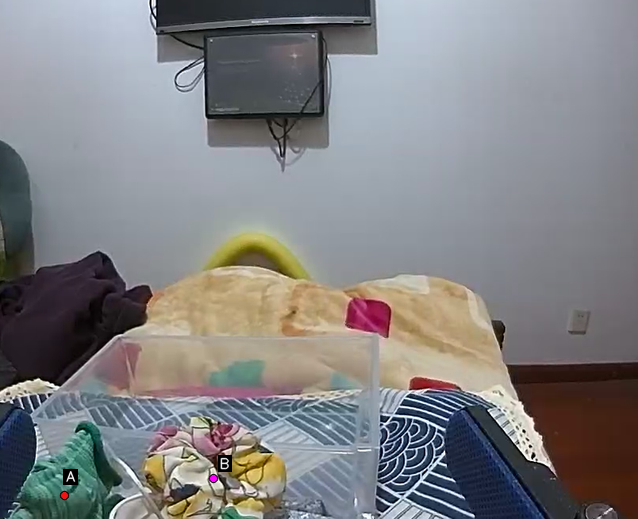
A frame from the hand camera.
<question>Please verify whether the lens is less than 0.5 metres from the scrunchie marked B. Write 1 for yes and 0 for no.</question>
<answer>1</answer>
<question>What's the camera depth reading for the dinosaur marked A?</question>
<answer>0.23 metres</answer>
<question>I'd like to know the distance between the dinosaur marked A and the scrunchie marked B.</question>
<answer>0.09 metres</answer>
